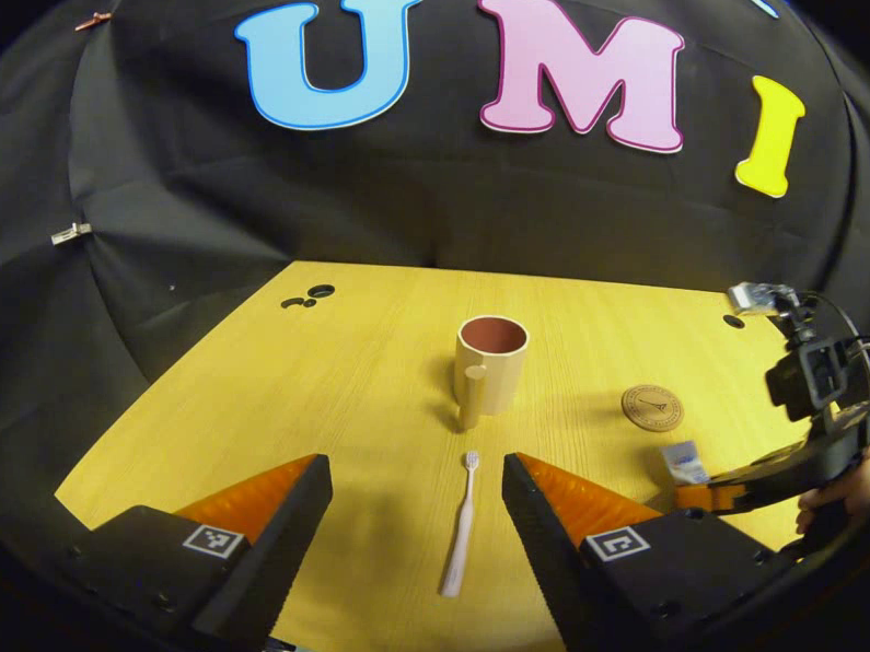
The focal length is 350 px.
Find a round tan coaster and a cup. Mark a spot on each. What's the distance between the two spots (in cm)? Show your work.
Round tan coaster: at (653, 408), depth ≈ 35.2 cm
Cup: at (493, 337), depth ≈ 39.7 cm
Offset across the image ≈ 23.3 cm
Depth offset = 39.7 - 35.2 = 4.5 cm
Distance = √(offset across the image² + depth offset²) = √(23.3² + 4.5²) = 23.7 cm
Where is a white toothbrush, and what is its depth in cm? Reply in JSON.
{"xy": [473, 454], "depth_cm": 31.9}
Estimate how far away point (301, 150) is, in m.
0.534
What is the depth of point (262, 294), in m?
0.639
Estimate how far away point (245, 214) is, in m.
0.624
